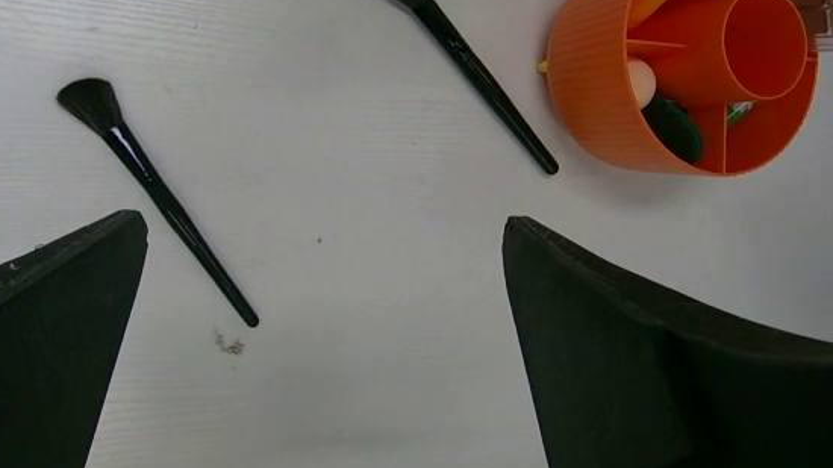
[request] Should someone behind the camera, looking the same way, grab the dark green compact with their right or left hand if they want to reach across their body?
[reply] left
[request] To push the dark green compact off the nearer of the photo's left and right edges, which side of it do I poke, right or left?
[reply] left
